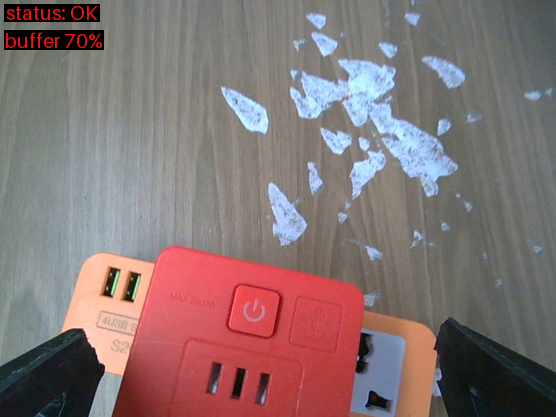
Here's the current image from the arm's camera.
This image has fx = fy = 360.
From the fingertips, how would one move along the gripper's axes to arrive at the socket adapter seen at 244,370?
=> Left by 0.2 in, down by 0.2 in and back by 0.2 in.
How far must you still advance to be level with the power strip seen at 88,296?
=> 2.1 in.
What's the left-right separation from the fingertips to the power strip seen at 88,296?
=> Left by 3.0 in.
